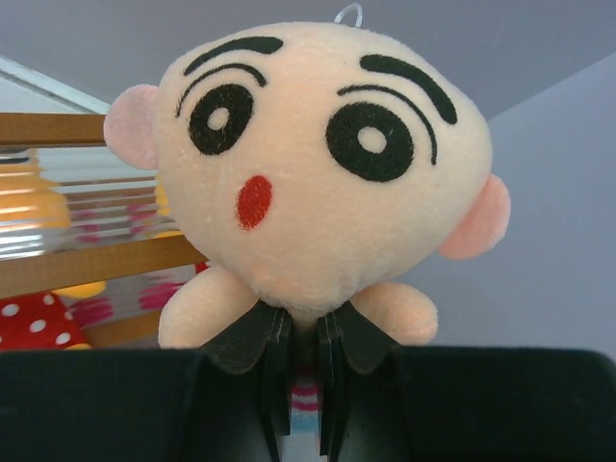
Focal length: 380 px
Between the spot at pixel 44,77 and the spot at pixel 46,225, the nearer to the camera turns out to be the spot at pixel 46,225.
Between the spot at pixel 25,167 and the spot at pixel 355,269, the nearer to the camera turns out to be the spot at pixel 355,269.
Between the spot at pixel 46,257 and the spot at pixel 576,59, the nearer to the camera turns out to be the spot at pixel 46,257.
The camera's distance to the spot at pixel 57,151 comes out to 0.23 m.
Between the spot at pixel 44,77 and the spot at pixel 57,151, the distance is 0.37 m.
